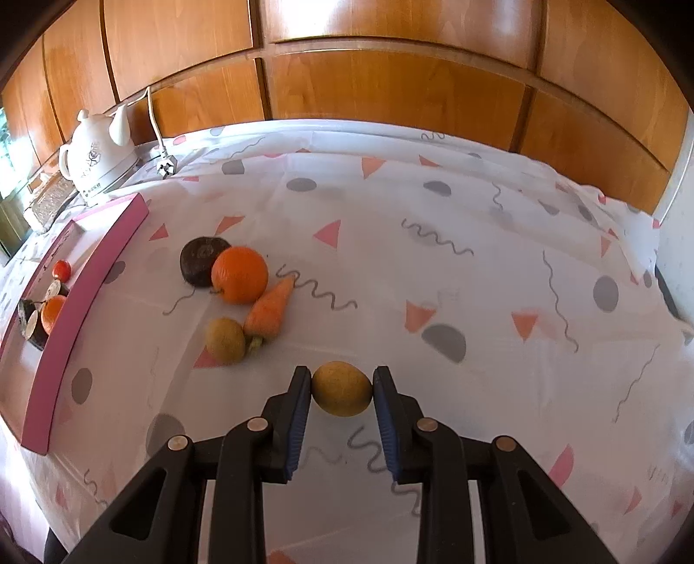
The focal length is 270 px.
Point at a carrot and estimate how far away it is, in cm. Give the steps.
Location: (263, 320)
Edge pixels: (251, 307), (282, 317)
Apparent span = √((282 − 251)² + (317 − 307)²) = 33 px
Physical span ≈ 1.9 cm
Depth = focal length × physical span ÷ apparent span = 270 × 1.9 ÷ 33 = 15.5 cm
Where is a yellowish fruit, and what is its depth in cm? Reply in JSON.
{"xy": [341, 388], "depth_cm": 10.6}
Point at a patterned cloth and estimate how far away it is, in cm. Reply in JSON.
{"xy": [504, 292], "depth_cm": 17.4}
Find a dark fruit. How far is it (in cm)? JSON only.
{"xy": [198, 255], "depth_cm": 17.4}
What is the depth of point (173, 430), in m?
0.12
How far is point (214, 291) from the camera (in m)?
0.18
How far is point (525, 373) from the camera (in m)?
0.14
